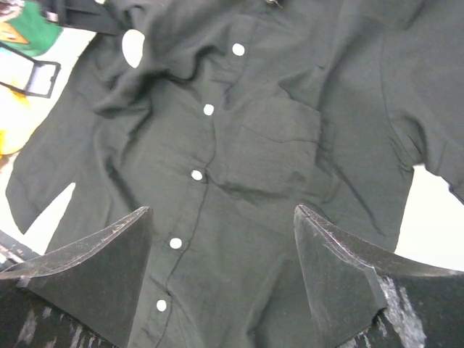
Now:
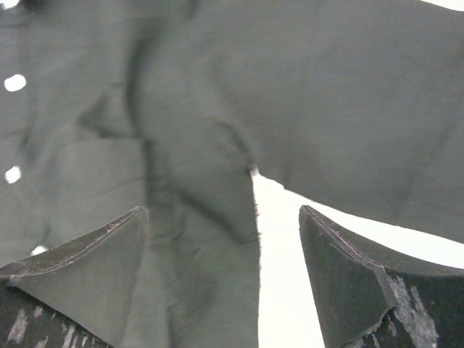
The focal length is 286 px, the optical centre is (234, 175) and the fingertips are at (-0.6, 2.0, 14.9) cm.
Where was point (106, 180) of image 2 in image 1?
[283, 132]
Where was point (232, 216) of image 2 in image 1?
[379, 205]
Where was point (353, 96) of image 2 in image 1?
out of view
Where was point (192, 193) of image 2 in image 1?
[347, 173]
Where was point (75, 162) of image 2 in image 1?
[262, 112]
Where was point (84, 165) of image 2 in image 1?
[270, 116]
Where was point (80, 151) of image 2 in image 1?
[270, 104]
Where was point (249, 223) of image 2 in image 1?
[393, 217]
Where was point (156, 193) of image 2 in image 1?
[322, 159]
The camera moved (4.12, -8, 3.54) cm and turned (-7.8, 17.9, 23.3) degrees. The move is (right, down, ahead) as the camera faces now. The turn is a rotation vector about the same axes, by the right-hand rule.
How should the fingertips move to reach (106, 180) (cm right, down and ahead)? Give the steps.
Same point in image 1: (283, 132)
Lens distortion: small
Without the rotation = (283, 132) rotated by (7.8, -17.9, -23.3) degrees = (165, 93)
Disparity in y = 93 - 180 = -87 px
Pixels from centre = 93 - 175 = -82 px
Depth = (focal length · move down - pixels from centre · move ahead) / disparity = (286 · (-8) - (-82) · 3.54) / (-87) = (-2288 - (-290.28)) / (-87) = -1997.72 / (-87) = 23.0 cm
Right of the camera = (x - centre x) · depth / focal length = (106 - 234) · 23.0 / 286 = -10.3 cm
Down from the camera = (y - centre y) · depth / focal length = (180 - 175) · 23.0 / 286 = 0.4 cm
From the fingertips = (right, down, depth) - fingertips = (-10.3, 0.4, 23.0) - (-0.6, 2.0, 14.9) = (-9.7, -1.6, 8.1) cm
Between the fingers? no
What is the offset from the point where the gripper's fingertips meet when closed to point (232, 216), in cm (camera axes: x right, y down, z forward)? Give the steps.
Same point in image 1: (379, 205)
Lens distortion: small
Without the rotation = (379, 205) rotated by (7.8, -17.9, -23.3) degrees = (274, 128)
Disparity in y = 128 - 216 = -88 px
Pixels from centre = 128 - 175 = -47 px
Depth = (focal length · move down - pixels from centre · move ahead) / disparity = (286 · (-8) - (-47) · 3.54) / (-88) = (-2288 - (-166.38)) / (-88) = -2121.62 / (-88) = 24.1 cm
Right of the camera = (x - centre x) · depth / focal length = (232 - 234) · 24.1 / 286 = -0.2 cm
Down from the camera = (y - centre y) · depth / focal length = (216 - 175) · 24.1 / 286 = 3.5 cm
From the fingertips = (right, down, depth) - fingertips = (-0.2, 3.5, 24.1) - (-0.6, 2.0, 14.9) = (0.4, 1.5, 9.2) cm
Between the fingers? no
